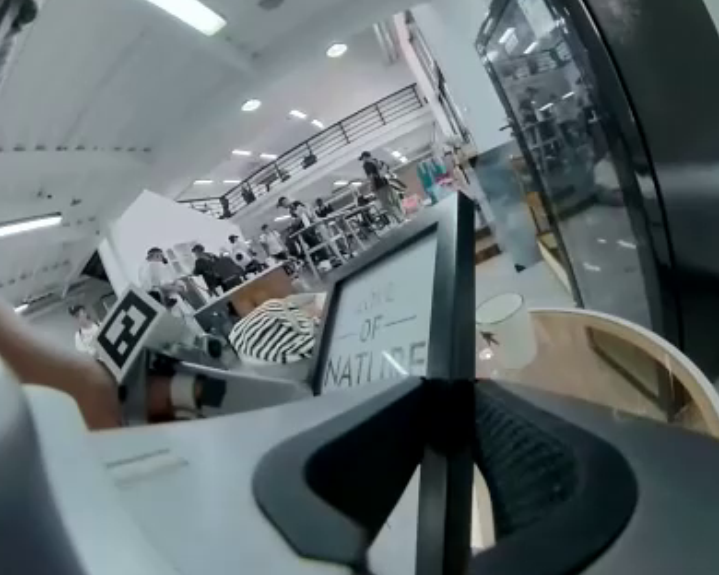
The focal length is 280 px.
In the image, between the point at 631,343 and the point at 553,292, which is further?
the point at 553,292

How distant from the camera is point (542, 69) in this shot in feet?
1.06

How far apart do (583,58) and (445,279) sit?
43.1 centimetres

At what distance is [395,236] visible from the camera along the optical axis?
158mm

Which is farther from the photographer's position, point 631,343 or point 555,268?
point 555,268

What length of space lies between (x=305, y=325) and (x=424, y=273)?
77.93 inches

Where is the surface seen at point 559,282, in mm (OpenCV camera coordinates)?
(1011, 7, 1178)

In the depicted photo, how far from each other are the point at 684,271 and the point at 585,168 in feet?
0.89

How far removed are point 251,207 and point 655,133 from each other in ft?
20.82

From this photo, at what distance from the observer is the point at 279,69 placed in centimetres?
252.6

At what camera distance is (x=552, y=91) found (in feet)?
1.10

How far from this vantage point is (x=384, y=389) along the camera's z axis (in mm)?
96

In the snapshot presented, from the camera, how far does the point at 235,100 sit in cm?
277.5

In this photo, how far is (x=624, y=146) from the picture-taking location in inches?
9.57

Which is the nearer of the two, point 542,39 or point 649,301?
point 542,39

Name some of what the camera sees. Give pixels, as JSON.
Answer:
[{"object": "black glass cabinet", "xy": [651, 128]}]

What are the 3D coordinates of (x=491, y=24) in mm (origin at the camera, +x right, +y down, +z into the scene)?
(243, -569, 389)

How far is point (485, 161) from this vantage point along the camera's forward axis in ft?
4.52
